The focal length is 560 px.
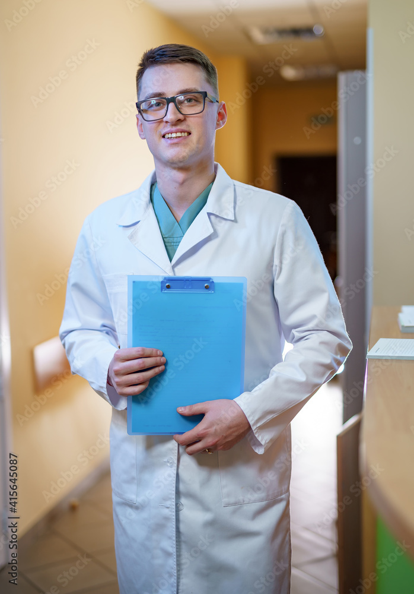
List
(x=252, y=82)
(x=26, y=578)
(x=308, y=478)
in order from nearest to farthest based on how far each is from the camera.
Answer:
(x=26, y=578) < (x=308, y=478) < (x=252, y=82)

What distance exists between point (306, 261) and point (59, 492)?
211cm

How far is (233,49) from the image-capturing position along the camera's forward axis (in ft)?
15.5

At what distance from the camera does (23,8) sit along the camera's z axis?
2.41 meters

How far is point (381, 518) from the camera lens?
2.27 feet

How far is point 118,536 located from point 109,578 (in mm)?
1090

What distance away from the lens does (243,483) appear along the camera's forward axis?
1276mm

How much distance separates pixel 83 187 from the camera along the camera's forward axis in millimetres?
2977

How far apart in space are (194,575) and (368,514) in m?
0.69

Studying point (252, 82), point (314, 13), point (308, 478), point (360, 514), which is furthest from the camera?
point (252, 82)

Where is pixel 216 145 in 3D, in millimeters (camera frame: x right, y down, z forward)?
(92, -1419, 5250)

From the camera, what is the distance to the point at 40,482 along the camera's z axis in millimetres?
2631

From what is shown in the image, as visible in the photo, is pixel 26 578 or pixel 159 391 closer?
pixel 159 391

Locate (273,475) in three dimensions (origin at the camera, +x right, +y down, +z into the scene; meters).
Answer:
(0.15, 0.42, 1.30)

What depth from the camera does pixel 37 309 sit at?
2.59 meters

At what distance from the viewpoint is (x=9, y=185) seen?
2.37 meters

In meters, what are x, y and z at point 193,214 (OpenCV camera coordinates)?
(-0.03, -0.20, 1.34)

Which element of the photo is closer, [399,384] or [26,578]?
[399,384]

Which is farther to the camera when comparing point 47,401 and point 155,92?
point 47,401

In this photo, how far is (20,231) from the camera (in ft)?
8.02

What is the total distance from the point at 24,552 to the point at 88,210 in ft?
5.62

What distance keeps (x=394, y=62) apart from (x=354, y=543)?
85.7 inches

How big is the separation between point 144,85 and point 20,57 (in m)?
1.40
